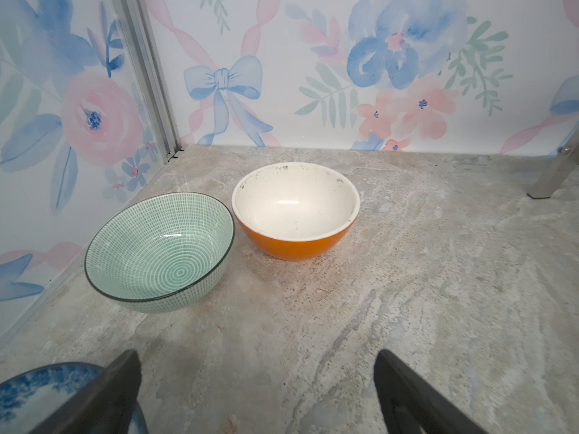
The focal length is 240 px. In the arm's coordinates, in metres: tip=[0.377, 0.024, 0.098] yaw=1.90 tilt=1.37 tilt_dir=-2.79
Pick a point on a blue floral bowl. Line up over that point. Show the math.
Blue floral bowl: pixel (17, 404)
Spot straight below the gripper: (268, 432)
Error right in the image ≈ -0.127 m
Error up in the image ≈ 0.003 m
Image right, in the arm's axes = (cos(yaw), sin(yaw)) = (cos(1.90), sin(1.90)) = (-0.323, 0.946)
Image up, in the arm's axes = (-sin(yaw), cos(yaw)) = (-0.946, -0.323)
Move = error right × image right + error up × image up = -0.127 × (-0.323, 0.946) + 0.003 × (-0.946, -0.323) = (0.038, -0.121) m
New position = tip + move = (0.377, 0.024) + (0.038, -0.121) = (0.415, -0.097) m
Distance to move = √(0.038² + (-0.121)²) = 0.127 m
Lined up before the move (within 0.02 m)? 0.127 ≥ 0.02, so no
